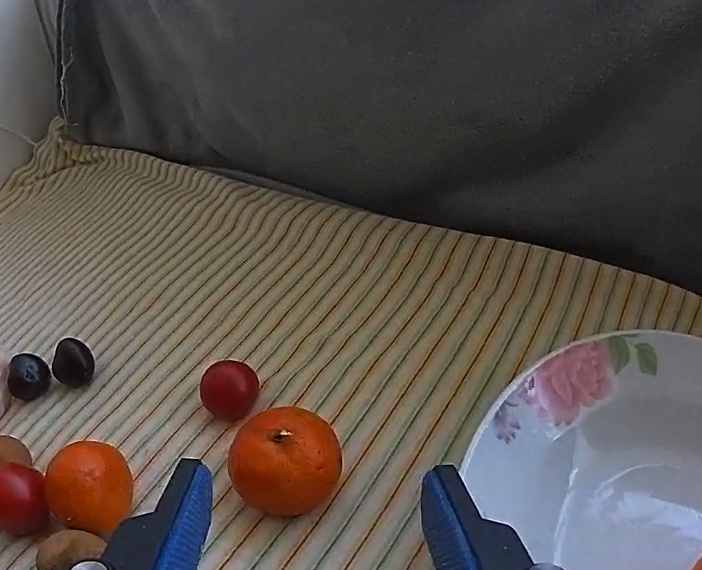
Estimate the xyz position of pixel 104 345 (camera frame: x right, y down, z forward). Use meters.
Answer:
(-0.130, 0.030, 0.253)

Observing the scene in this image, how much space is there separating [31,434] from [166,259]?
132 mm

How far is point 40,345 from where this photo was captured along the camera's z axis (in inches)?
10.07

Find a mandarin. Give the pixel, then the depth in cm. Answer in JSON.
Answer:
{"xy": [285, 461], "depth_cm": 16.4}

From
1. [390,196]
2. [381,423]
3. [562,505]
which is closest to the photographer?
[562,505]

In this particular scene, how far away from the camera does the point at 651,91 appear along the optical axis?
19.2 cm

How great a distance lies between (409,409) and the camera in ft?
0.690

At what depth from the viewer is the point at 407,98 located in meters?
0.254

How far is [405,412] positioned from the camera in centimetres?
21.0

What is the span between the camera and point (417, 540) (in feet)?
0.547

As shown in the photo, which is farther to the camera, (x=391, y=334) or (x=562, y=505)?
(x=391, y=334)

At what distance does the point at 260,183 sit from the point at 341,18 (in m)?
0.148

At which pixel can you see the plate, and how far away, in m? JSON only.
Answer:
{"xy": [605, 384], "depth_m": 0.186}

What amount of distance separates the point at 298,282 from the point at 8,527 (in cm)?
18.6

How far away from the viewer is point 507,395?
6.85 inches

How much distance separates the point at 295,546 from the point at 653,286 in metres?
0.209

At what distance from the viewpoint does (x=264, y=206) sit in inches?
12.55

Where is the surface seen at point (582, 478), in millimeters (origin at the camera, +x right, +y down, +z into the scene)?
(87, 69, 171)

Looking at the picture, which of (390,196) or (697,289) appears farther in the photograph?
(390,196)
